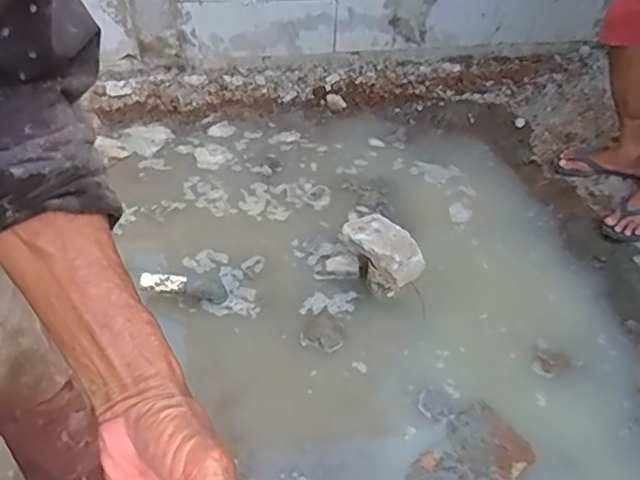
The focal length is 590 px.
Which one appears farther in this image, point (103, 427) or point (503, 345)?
point (503, 345)

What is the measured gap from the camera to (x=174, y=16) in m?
1.921

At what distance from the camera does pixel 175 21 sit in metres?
1.932

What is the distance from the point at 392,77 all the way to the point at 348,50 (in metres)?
0.186

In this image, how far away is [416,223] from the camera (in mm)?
1661

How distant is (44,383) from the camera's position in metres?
0.662

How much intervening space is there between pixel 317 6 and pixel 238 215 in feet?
2.721

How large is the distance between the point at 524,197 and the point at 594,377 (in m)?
0.618

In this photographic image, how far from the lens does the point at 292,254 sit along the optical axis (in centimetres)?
154.0

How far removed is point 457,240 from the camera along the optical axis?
1.608 meters

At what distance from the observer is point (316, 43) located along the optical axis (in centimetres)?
208.7

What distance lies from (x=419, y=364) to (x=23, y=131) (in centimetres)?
108.2

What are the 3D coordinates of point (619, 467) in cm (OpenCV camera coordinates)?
(60.9, 46.2, 120.1)

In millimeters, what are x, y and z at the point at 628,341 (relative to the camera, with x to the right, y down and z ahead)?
(735, 242, 1406)

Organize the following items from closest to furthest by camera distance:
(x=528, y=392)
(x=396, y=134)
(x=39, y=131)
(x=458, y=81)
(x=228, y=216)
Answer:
1. (x=39, y=131)
2. (x=528, y=392)
3. (x=228, y=216)
4. (x=396, y=134)
5. (x=458, y=81)

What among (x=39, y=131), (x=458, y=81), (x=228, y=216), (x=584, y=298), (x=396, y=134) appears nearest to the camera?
(x=39, y=131)

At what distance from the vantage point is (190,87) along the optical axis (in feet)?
6.700

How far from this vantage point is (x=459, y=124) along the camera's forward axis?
6.564 ft

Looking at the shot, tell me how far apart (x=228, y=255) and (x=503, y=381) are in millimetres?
720

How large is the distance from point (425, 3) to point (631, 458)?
1549 millimetres

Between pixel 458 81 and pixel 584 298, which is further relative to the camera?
pixel 458 81

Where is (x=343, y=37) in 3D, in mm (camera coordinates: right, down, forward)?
(84, -722, 2108)
